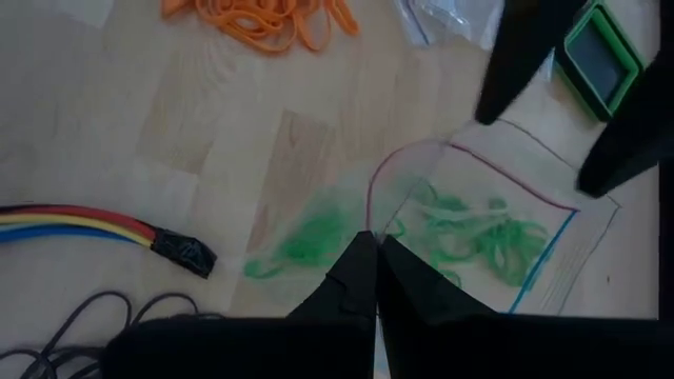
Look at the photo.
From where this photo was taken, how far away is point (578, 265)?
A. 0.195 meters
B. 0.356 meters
B

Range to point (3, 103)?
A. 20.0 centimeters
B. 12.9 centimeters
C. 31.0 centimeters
A

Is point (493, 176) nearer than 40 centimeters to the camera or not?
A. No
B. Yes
B

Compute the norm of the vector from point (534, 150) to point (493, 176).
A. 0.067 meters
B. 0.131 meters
A

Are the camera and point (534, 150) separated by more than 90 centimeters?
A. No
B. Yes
A

